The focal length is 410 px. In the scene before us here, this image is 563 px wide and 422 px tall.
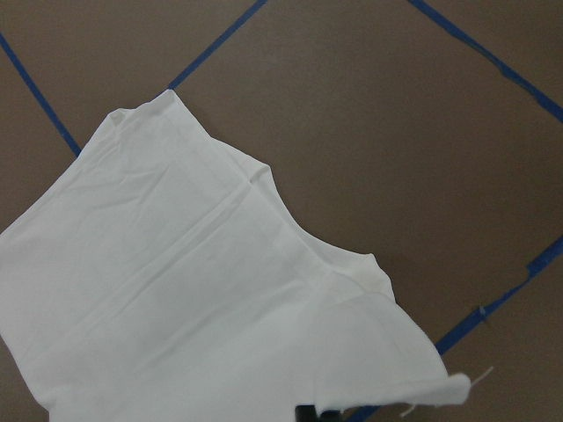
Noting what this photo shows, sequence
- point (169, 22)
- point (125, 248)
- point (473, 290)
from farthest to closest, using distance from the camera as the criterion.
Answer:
1. point (169, 22)
2. point (125, 248)
3. point (473, 290)

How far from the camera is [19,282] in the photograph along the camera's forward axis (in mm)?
477

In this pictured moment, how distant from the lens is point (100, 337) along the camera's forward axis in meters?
0.43

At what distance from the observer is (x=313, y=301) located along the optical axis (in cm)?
38.0

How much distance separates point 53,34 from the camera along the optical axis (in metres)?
0.56

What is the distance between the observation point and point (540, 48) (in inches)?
15.10

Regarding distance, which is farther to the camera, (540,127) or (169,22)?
(169,22)

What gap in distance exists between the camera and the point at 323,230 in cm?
39.9

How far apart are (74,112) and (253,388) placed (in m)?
0.40

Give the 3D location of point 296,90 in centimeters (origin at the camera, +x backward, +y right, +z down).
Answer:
(-44.1, 1.6, -13.0)

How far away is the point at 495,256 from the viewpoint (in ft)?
1.16

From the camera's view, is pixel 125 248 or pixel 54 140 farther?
pixel 54 140

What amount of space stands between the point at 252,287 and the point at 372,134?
0.19m

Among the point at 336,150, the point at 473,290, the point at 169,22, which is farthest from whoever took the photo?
the point at 169,22

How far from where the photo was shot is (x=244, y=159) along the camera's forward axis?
0.44 m

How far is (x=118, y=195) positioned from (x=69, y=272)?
4.03 inches

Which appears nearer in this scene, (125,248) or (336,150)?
(336,150)

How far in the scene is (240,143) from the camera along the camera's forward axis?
445 millimetres

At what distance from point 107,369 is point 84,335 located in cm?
4.8

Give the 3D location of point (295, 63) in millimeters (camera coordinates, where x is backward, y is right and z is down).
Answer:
(-449, 14, -161)

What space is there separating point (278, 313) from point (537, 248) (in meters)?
0.24

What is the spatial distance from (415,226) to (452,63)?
0.552 feet

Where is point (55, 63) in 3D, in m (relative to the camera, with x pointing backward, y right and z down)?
(-0.549, -0.307, -0.198)
